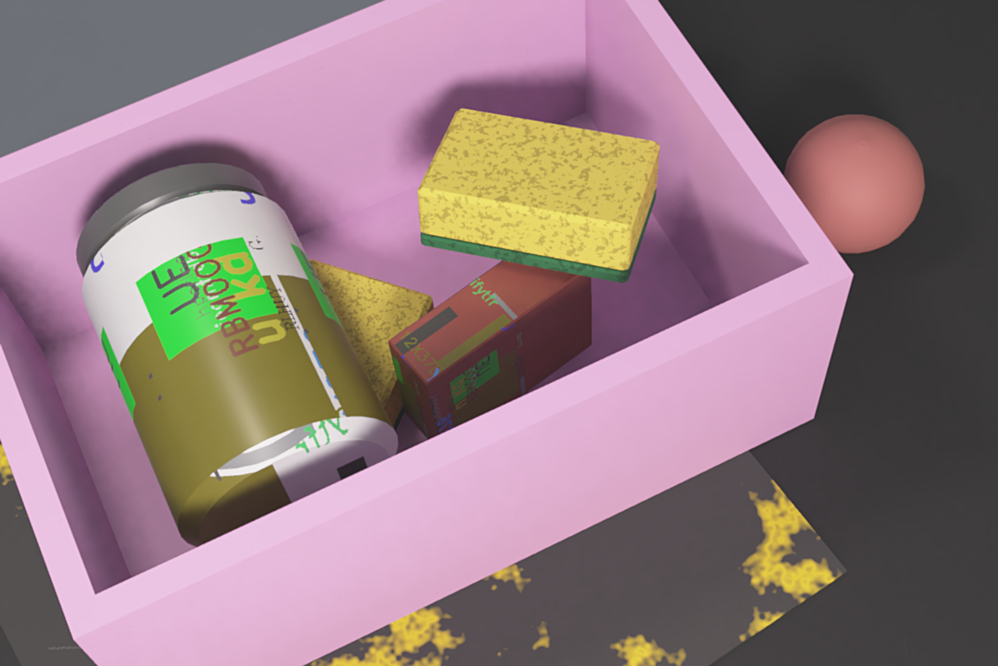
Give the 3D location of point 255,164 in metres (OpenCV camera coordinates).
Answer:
(-0.104, -0.072, 0.673)

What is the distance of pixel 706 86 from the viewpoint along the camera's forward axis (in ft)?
2.014

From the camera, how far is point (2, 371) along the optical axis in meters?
0.570

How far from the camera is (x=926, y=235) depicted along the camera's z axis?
28.22 inches

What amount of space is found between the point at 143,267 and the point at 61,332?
136 mm

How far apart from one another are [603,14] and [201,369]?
0.237 m

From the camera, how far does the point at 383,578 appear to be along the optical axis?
59.9cm

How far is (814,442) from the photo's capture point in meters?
0.670

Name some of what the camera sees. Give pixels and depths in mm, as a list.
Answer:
- box (490,344): 626 mm
- ball (858,181): 666 mm

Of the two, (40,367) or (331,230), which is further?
(331,230)

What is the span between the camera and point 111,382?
0.698 m

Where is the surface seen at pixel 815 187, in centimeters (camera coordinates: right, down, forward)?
(13.6, -6.2, 67.4)

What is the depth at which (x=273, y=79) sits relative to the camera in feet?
2.080

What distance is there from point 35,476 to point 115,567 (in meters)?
0.078

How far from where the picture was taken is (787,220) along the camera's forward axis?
0.582m

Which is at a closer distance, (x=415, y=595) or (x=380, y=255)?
(x=415, y=595)

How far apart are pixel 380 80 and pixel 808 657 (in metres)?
0.296

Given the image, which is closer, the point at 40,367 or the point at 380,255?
the point at 40,367
